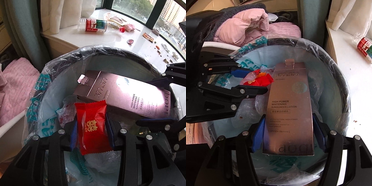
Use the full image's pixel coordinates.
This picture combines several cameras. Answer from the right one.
- width of the pink sunscreen box @ (289, 108) (inches)? Roughly is fine.
= 2
- How far away from the viewer does the pink sunscreen box @ (289, 108) sit (inches)? Roughly is fine.
= 4
- How far is the pink sunscreen box @ (289, 108) away from the lined trash bin @ (344, 88) (inches)? Roughly is fine.
= 3
